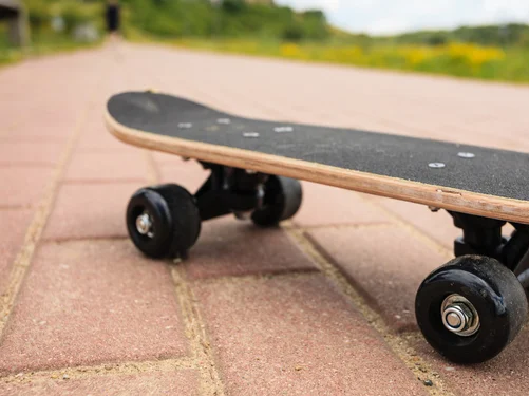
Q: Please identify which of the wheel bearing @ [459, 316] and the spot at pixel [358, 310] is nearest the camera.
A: the wheel bearing @ [459, 316]
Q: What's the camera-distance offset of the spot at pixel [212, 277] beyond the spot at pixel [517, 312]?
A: 13.3 centimetres
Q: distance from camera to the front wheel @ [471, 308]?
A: 50.1 centimetres
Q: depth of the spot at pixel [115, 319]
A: 55.5 centimetres
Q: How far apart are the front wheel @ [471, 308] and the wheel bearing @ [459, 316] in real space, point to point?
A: 0.7 centimetres
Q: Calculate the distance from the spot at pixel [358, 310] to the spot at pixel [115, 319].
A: 14.5 centimetres
